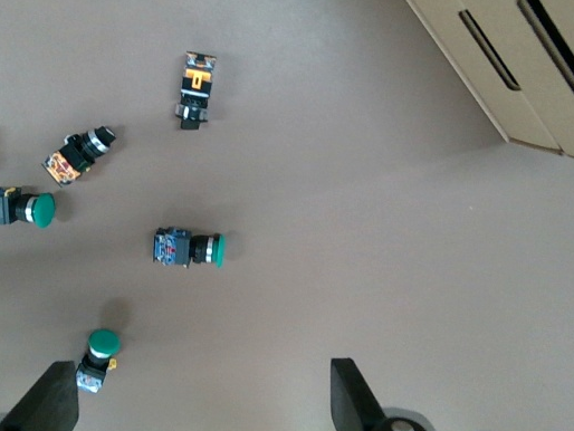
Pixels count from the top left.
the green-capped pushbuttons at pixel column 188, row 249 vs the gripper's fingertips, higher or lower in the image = Higher
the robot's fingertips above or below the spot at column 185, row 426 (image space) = Above
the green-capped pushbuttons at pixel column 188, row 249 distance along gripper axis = 31.7 cm
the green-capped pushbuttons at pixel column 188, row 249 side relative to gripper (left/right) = Left
